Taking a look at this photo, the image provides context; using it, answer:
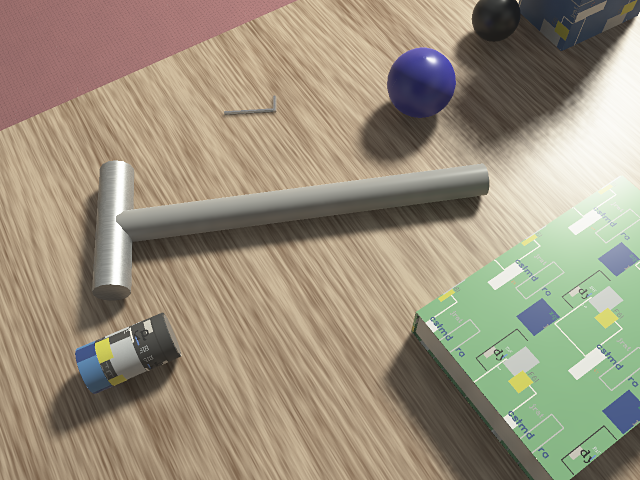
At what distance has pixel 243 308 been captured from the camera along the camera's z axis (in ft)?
1.455

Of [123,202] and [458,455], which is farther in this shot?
[123,202]

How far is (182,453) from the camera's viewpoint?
0.394 metres

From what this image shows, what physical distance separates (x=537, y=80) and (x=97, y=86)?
49.36 inches

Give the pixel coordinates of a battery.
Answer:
(127, 353)

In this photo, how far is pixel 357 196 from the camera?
460 millimetres

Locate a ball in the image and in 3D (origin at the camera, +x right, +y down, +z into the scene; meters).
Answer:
(495, 19), at (0.154, -0.194, 0.534)

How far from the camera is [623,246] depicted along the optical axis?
0.416 m

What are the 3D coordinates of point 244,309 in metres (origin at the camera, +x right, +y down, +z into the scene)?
(-0.055, 0.051, 0.443)

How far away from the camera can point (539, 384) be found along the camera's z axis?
37.1 centimetres

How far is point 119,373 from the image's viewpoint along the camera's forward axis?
398 mm

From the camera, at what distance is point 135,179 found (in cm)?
50.5

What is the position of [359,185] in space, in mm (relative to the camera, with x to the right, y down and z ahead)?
(30, -41, 462)

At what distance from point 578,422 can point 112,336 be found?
298 millimetres

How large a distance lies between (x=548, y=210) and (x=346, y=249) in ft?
0.529

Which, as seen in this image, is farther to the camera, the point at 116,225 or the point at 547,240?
the point at 116,225

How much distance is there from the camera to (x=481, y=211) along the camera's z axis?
1.562 ft

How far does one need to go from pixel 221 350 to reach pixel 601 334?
0.252 m

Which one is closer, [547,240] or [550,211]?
[547,240]
